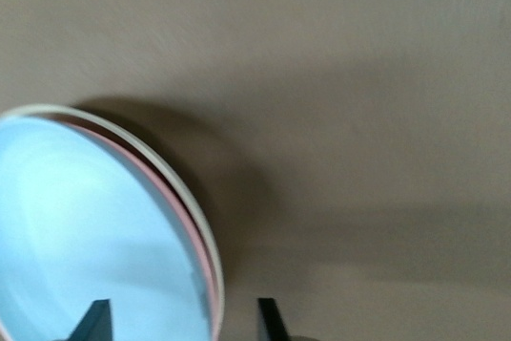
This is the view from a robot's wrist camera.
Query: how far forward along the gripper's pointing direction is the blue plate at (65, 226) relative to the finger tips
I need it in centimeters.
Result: About 7.7cm
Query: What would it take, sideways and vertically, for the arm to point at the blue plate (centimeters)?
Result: 8.1cm left, 2.1cm up
